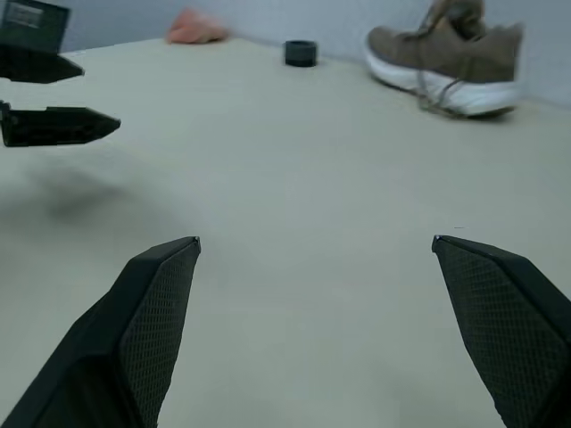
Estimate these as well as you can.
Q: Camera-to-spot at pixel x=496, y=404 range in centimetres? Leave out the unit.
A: 7.3
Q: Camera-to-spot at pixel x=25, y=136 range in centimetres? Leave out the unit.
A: 22.1
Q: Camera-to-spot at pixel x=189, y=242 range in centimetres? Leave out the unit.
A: 9.6
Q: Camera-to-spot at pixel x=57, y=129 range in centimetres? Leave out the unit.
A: 23.0
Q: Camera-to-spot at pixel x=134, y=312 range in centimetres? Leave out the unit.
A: 6.2
